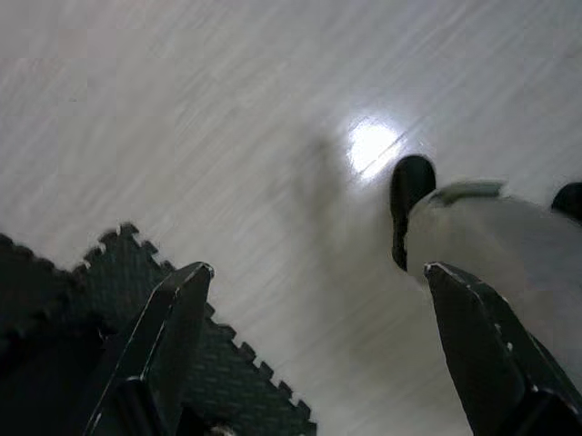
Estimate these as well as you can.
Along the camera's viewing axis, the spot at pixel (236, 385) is 26.9 in out.
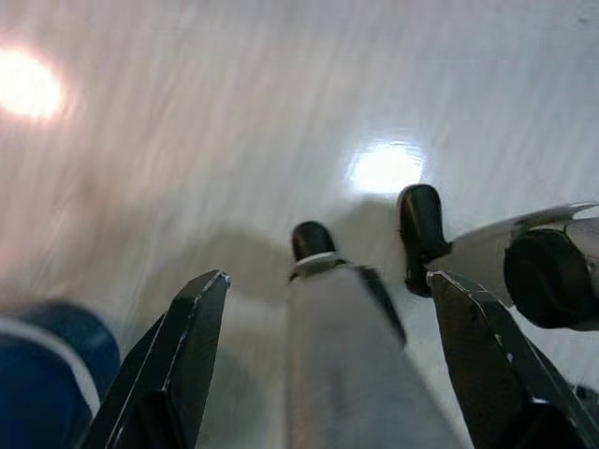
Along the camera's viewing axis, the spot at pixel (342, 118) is 25.0 in out.
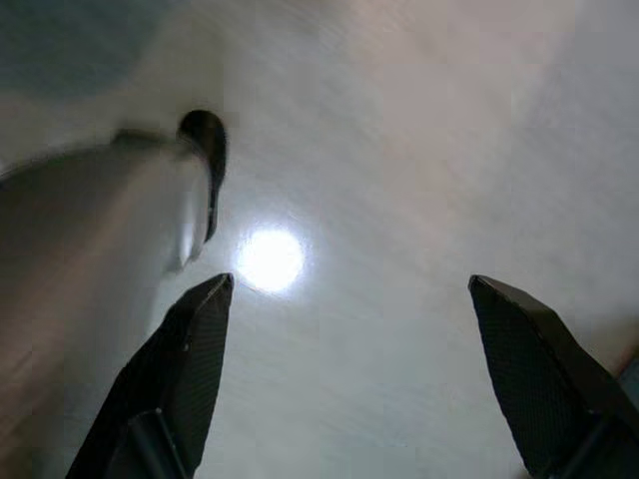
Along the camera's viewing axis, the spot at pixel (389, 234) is 24.4 in out.
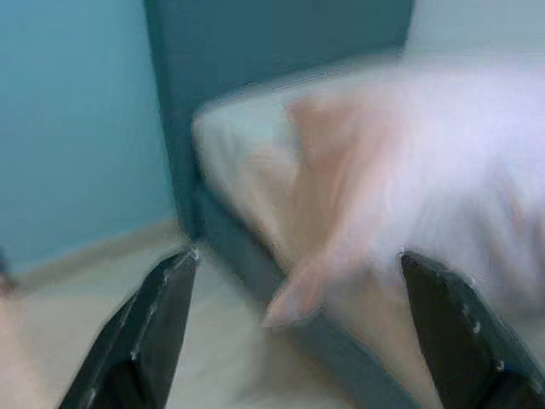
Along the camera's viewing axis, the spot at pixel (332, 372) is 28.3 in out.
